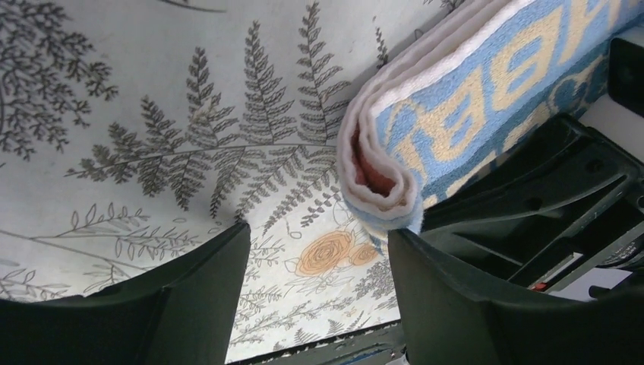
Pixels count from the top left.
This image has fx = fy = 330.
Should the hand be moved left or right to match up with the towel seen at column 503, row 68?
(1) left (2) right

(2)

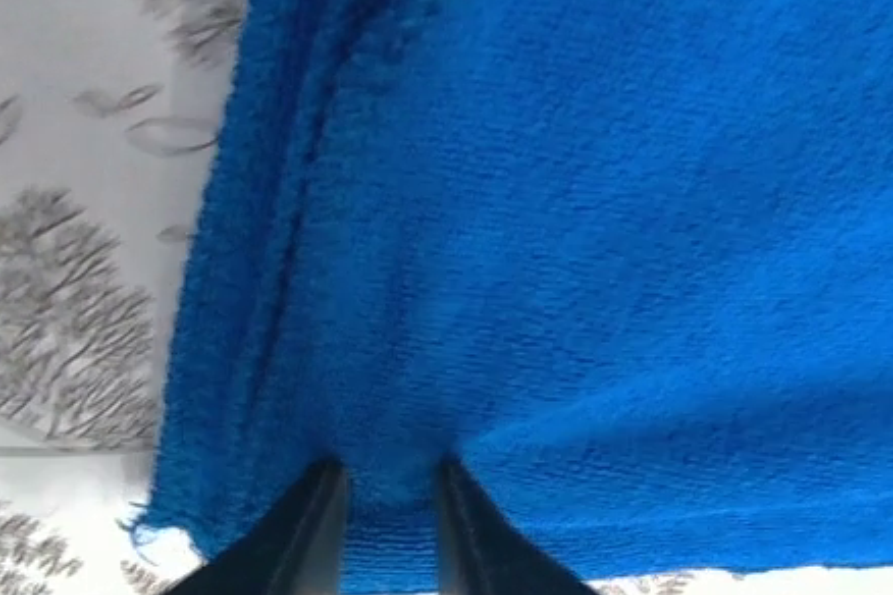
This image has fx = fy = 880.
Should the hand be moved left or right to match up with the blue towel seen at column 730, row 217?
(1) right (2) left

(1)

